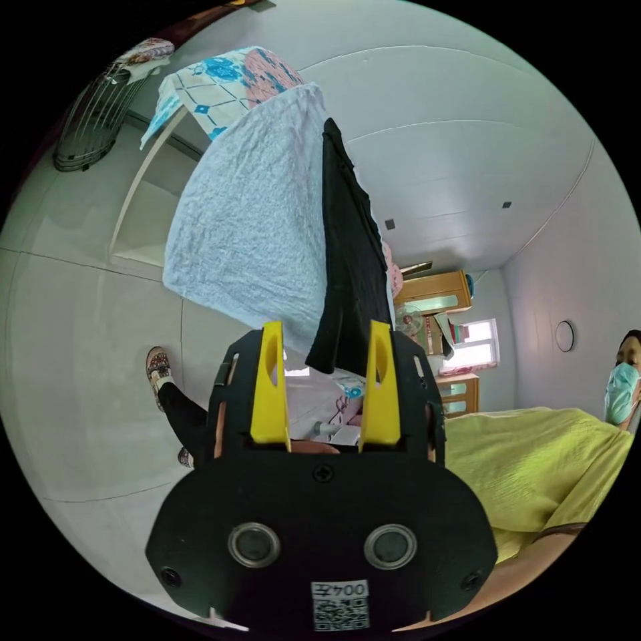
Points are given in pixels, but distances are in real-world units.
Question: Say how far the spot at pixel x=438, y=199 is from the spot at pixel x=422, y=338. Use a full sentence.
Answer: The Euclidean distance from the spot at pixel x=438, y=199 to the spot at pixel x=422, y=338 measures 2.28 m.

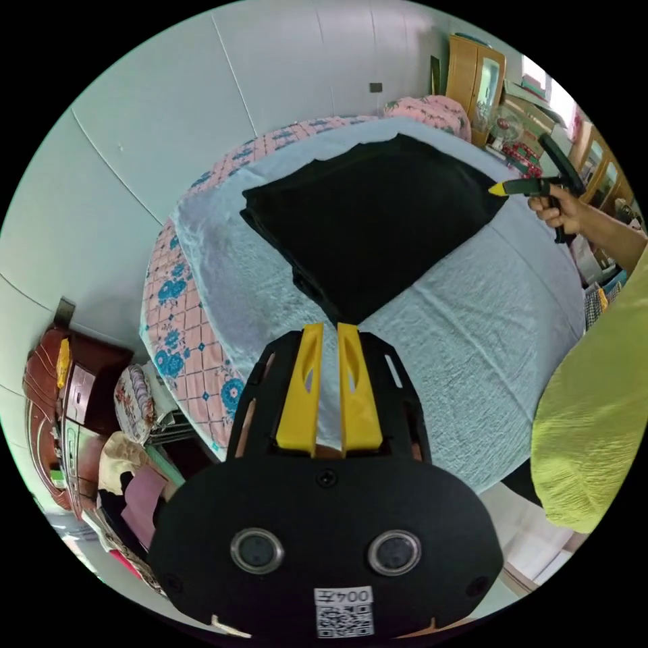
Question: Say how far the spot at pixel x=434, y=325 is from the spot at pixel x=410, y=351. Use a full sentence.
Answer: The Euclidean distance from the spot at pixel x=434, y=325 to the spot at pixel x=410, y=351 measures 0.06 m.

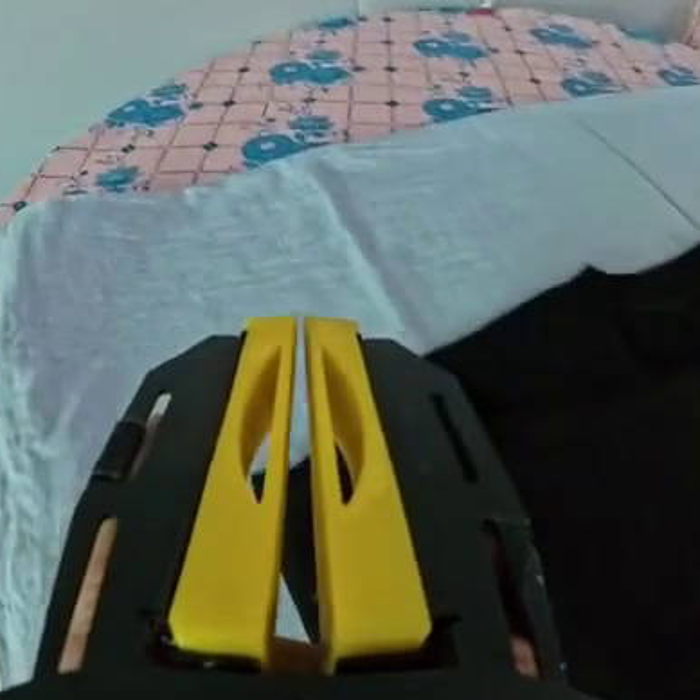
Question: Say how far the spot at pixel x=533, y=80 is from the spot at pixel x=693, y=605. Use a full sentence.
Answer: The Euclidean distance from the spot at pixel x=533, y=80 to the spot at pixel x=693, y=605 measures 0.58 m.

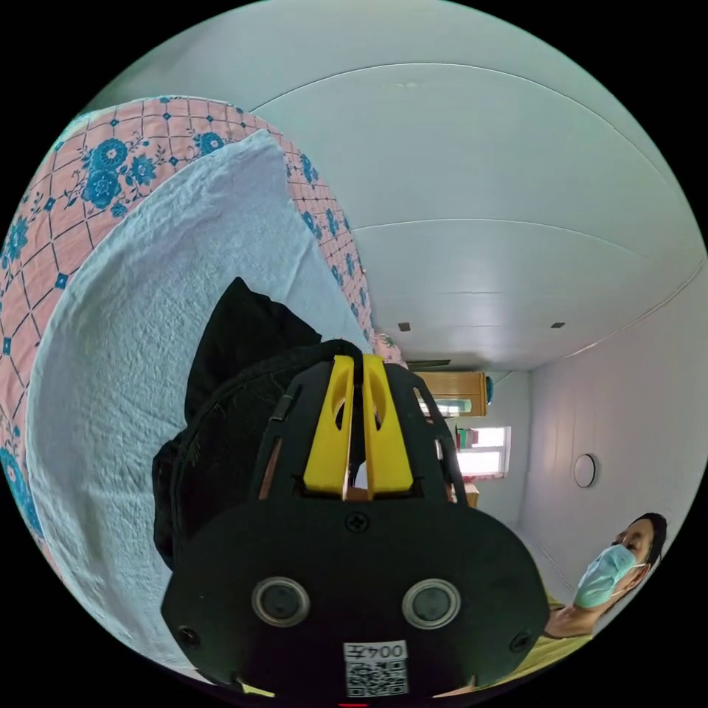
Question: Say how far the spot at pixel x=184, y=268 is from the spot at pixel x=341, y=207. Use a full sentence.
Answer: The Euclidean distance from the spot at pixel x=184, y=268 to the spot at pixel x=341, y=207 measures 0.71 m.

